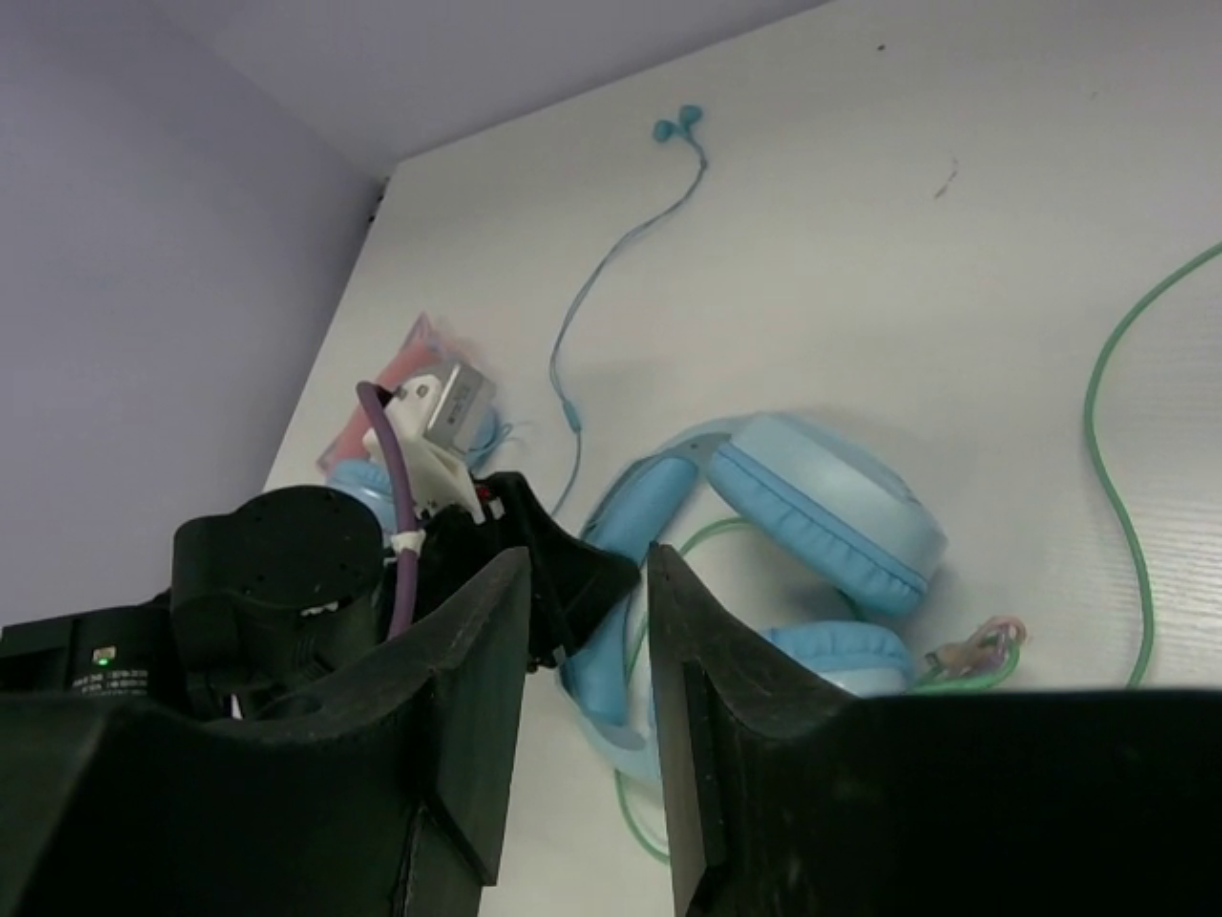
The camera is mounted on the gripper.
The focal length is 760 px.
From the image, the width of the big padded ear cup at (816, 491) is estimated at 50mm.
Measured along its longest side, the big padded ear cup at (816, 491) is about 97mm.
